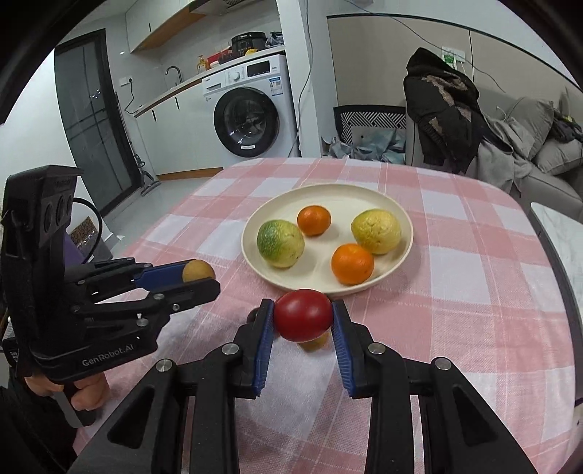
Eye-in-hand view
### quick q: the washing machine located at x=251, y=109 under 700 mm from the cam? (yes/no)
no

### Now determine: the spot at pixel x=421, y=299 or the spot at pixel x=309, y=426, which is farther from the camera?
the spot at pixel x=421, y=299

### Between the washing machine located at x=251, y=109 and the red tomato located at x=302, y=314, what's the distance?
around 1642 mm

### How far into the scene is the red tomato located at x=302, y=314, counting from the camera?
around 104 mm

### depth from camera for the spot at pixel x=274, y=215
around 301 mm

